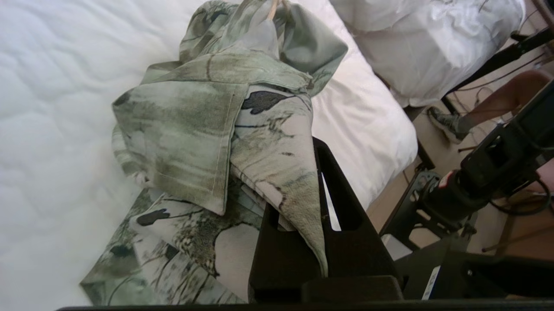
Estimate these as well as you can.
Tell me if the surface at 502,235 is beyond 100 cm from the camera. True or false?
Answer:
True
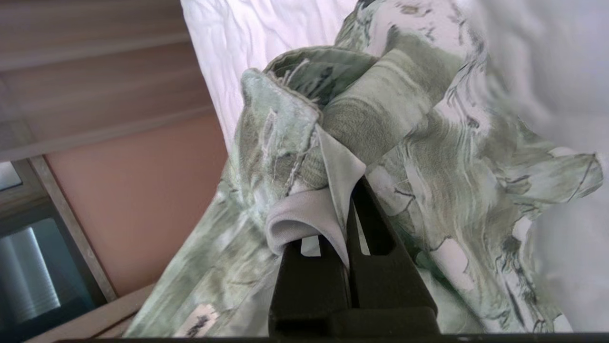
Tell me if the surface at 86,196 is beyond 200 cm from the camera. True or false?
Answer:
False
